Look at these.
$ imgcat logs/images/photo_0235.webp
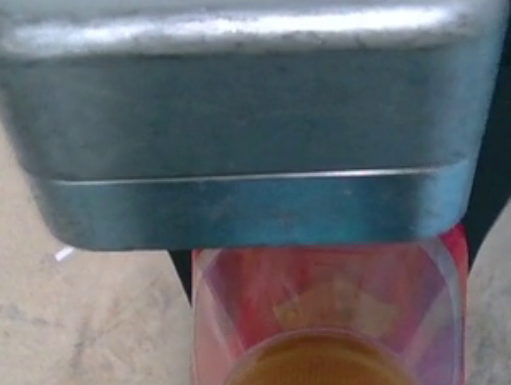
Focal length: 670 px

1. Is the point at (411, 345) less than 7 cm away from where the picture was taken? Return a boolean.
false
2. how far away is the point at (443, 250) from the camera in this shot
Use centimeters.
11.8
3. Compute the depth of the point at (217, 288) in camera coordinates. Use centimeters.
12.0
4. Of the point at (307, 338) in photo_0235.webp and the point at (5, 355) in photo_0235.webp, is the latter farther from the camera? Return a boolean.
true
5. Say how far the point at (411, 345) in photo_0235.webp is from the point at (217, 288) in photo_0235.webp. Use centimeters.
3.5
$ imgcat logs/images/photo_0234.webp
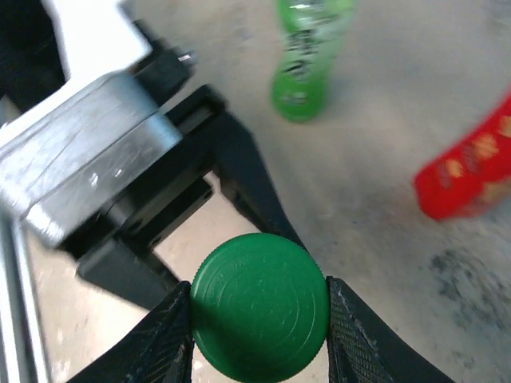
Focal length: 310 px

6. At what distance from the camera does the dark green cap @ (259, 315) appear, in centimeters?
8.1
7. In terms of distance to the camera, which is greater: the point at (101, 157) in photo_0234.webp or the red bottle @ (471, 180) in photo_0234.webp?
red bottle @ (471, 180) in photo_0234.webp
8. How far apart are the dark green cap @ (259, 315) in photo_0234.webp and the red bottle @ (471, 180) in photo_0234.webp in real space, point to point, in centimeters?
25.0
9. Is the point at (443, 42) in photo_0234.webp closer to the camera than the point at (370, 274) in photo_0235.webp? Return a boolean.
false
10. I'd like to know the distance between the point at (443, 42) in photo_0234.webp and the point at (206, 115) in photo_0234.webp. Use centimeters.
42.0
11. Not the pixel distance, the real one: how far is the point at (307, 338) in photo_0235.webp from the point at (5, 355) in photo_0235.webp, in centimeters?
22.7
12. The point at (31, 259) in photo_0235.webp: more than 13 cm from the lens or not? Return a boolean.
true
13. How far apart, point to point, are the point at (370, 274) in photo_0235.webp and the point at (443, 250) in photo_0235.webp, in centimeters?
1.9
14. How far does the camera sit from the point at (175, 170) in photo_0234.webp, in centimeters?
13.4
